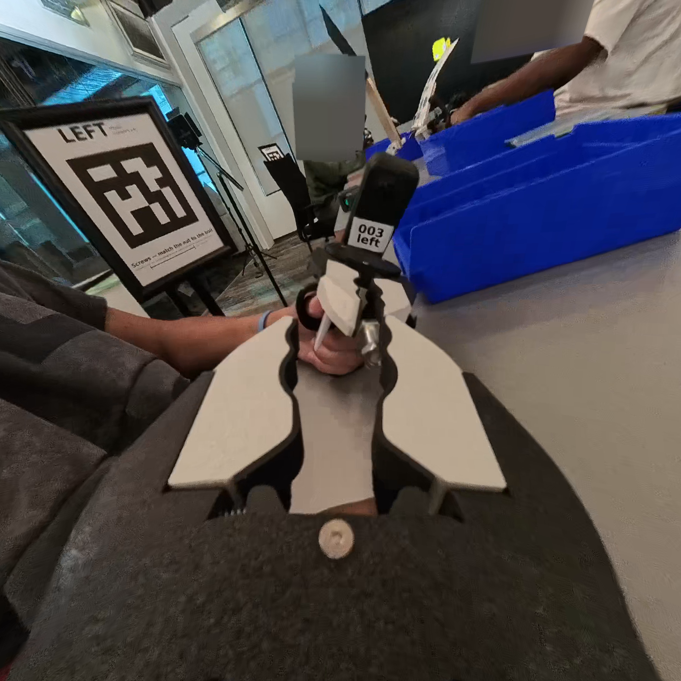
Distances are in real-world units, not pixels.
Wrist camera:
[request] What is the distance between the spot at pixel (398,389) and the spot at pixel (169,89), measured point to point?
[reply] 5.57 m.
[request] What is the distance between the spot at pixel (267,6) and the spot at pixel (241,60), measured point to point?
[reply] 0.66 m.
[request] What is the distance between the spot at pixel (444,15) and the spot at pixel (18,540), measured point to point?
[reply] 4.30 m.
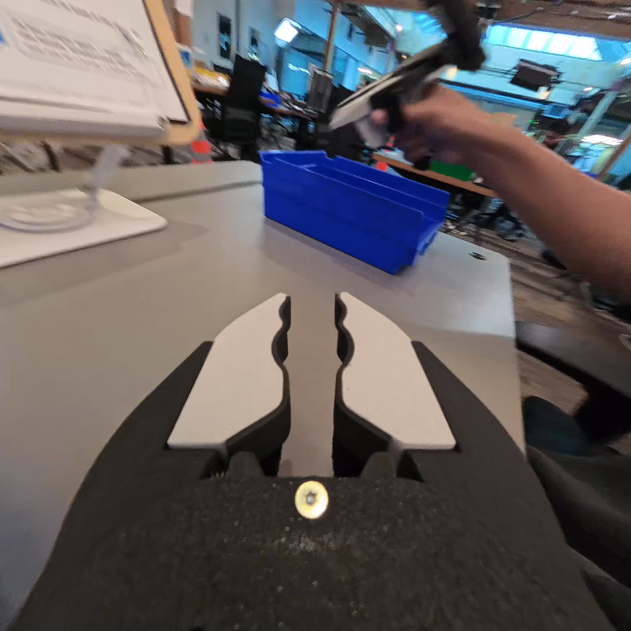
[request] What is the distance between the spot at pixel (339,183) and the spot at pixel (38,110), measured point to point?
[reply] 0.31 m.
[request] What is the distance between the spot at pixel (468,302) and the spot at pixel (56,40), measured point to point?
[reply] 0.53 m.
[request] What is the distance between the spot at pixel (575,245) and the spot at pixel (48,395), measured point to point?
[reply] 0.52 m.
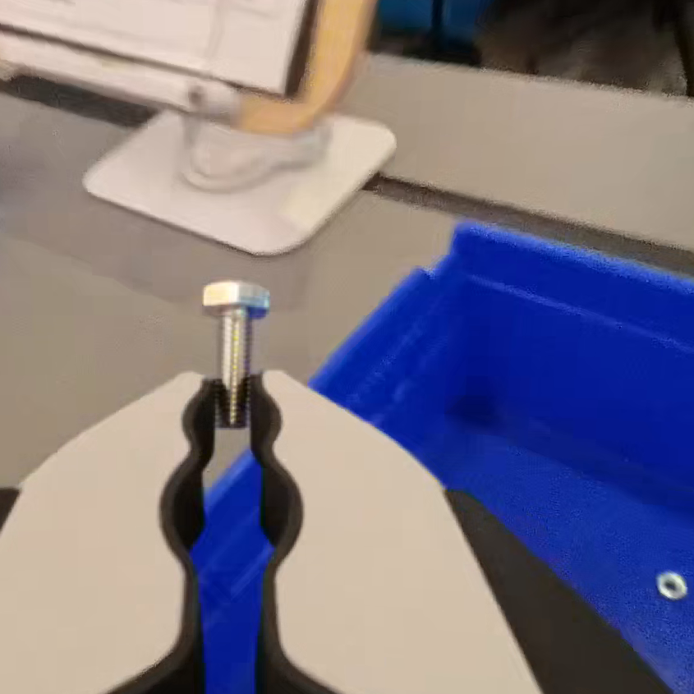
[request] What is the distance between the spot at pixel (596,443) and the spot at pixel (489,573), measured point to point?
[reply] 0.28 m.
[request] What is the distance between the spot at pixel (403,339) and the spot at pixel (493,433), measured point to point?
[reply] 0.09 m.
[request] What is the distance between the spot at pixel (185,451) and the spot at pixel (99,244), measured point to point?
[reply] 0.45 m.
